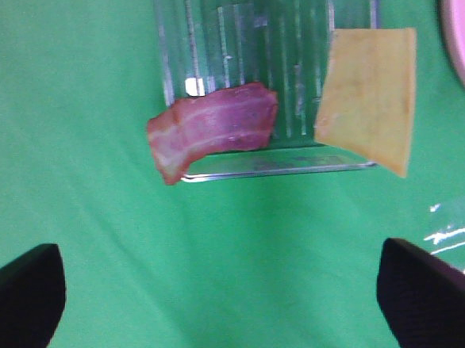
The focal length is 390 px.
Could you work out how far sideways the hand must move to line up with the yellow cheese slice at (369,97)?
1) left 10 centimetres 2) right 10 centimetres
2
Along the approach axis, how far is the yellow cheese slice at (369,97) ahead of the jaws?
1) 10 centimetres 2) 21 centimetres 3) 14 centimetres 4) 7 centimetres
3
